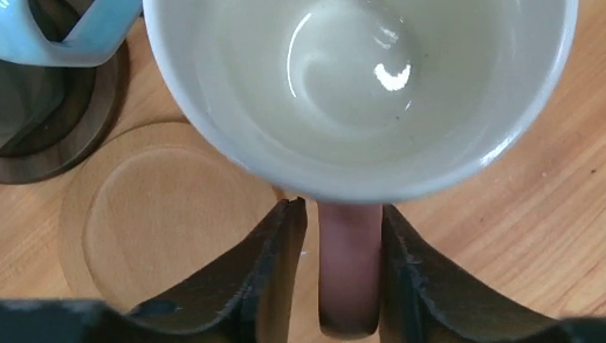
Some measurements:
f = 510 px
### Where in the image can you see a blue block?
Not in the image

### Give a pixel on the dark coaster, and its distance along the optical axis in cm.
x=73, y=130, 20 centimetres

### I'd like the distance from the camera to the pale wooden coaster at x=144, y=211. I need it in cm. Round it.
21 centimetres

### With the spot at pixel x=440, y=71 as zero, what's the depth of the spot at pixel x=529, y=235, in cm? Round it.
6 centimetres

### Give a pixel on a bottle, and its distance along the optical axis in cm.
No bottle in view

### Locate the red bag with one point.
Red bag not visible

